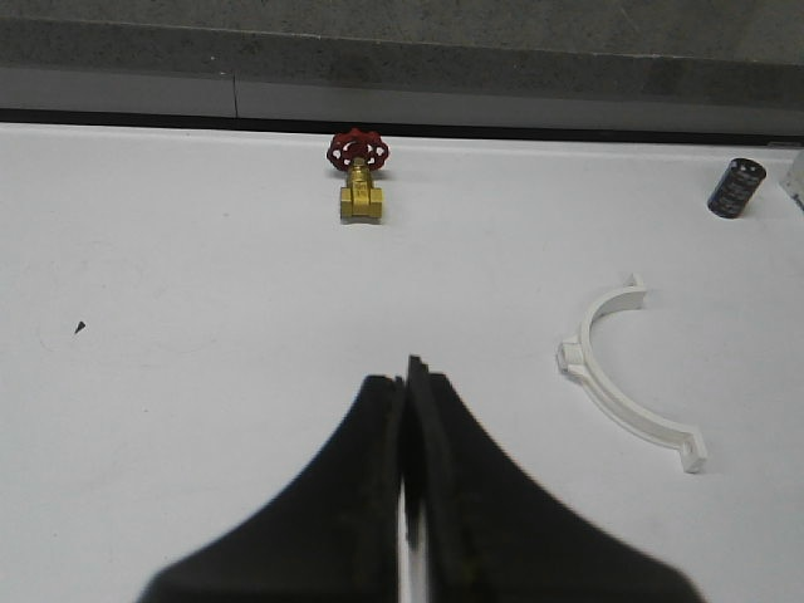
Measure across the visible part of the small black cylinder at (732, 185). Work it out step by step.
Real size ≈ 2.9 cm
Opposite edges: (721, 178), (750, 197)
Size in the image = √((750 - 721)² + (197 - 178)²) = 35 px
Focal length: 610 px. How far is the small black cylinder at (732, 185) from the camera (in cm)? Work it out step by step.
Depth = focal length · real size / size in the image = 610 · 2.9 / 35 = 50.5 cm
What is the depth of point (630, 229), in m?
0.523
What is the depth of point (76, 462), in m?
0.343
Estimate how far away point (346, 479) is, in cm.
8.1
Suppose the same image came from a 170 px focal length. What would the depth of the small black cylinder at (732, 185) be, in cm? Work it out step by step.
Depth = focal length · real size / size in the image = 170 · 2.9 / 35 = 14.1 cm
